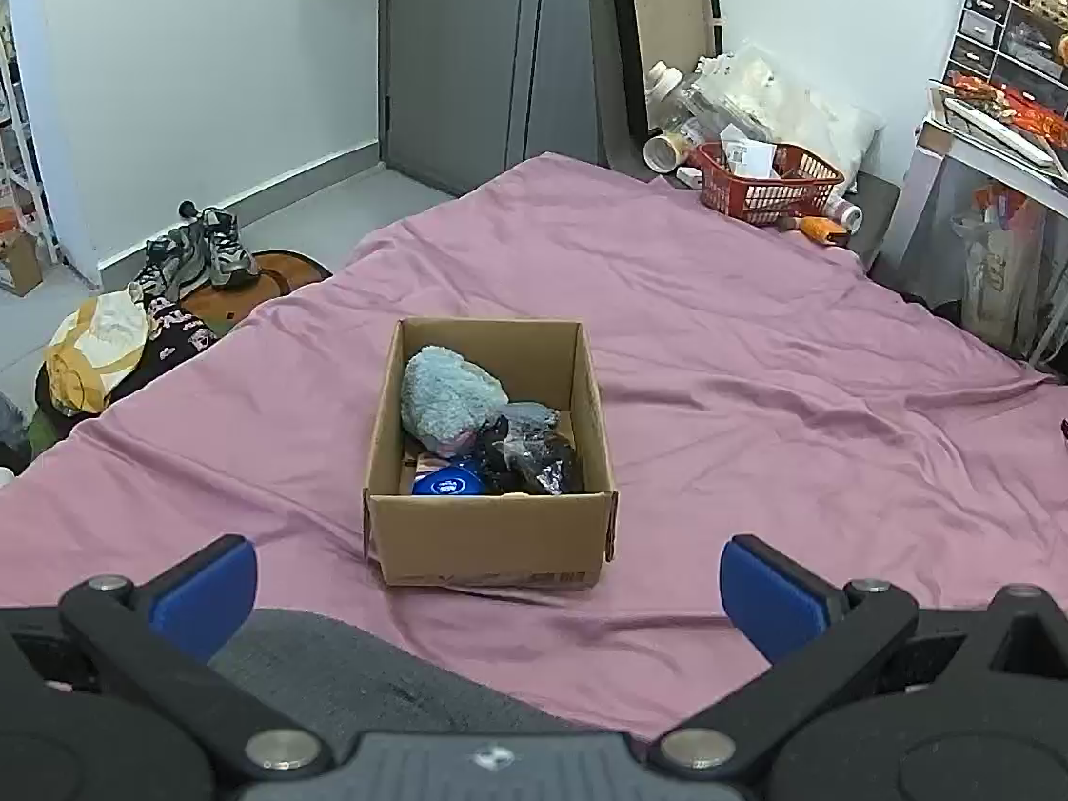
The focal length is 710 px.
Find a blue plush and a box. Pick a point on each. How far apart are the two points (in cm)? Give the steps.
Blue plush: at (449, 395), depth ≈ 50.9 cm
Box: at (428, 542), depth ≈ 43.0 cm
Gap across the image ≈ 8.9 cm
Depth gap = 50.9 − 43.0 = 7.9 cm
Total distance = √(gap across the image² + depth gap²) = √(8.9² + 7.9²) = 11.9 cm
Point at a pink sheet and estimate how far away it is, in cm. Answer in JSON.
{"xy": [777, 400], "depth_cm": 60.8}
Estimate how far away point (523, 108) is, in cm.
160.5
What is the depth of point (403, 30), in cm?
170.4
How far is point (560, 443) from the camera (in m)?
0.52
